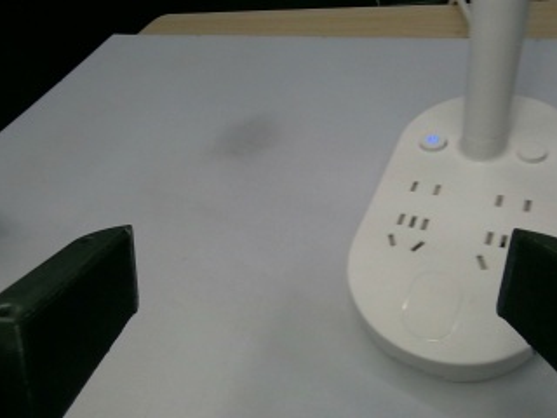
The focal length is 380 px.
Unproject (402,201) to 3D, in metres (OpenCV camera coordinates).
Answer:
(0.070, -0.004, 0.212)

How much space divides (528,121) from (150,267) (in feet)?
0.886

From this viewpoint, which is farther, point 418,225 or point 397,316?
point 418,225

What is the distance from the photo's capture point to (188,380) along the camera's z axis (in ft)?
0.730

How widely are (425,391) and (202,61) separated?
1.384 ft

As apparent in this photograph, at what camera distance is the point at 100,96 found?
1.644ft

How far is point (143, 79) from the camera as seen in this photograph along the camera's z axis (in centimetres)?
49.0

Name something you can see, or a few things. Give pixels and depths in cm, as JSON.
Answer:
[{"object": "small blue light", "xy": [432, 138], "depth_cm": 23.0}]

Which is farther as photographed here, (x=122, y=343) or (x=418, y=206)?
(x=122, y=343)

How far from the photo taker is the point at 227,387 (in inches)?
8.37

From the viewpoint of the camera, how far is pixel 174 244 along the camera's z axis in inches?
11.51

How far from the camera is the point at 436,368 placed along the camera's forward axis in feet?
0.547

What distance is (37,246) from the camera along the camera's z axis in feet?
1.150

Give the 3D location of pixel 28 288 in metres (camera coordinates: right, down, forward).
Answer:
(-0.043, 0.014, 0.065)

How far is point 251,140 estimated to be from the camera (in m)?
0.338

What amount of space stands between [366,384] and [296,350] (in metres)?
0.041

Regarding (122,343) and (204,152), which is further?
(204,152)
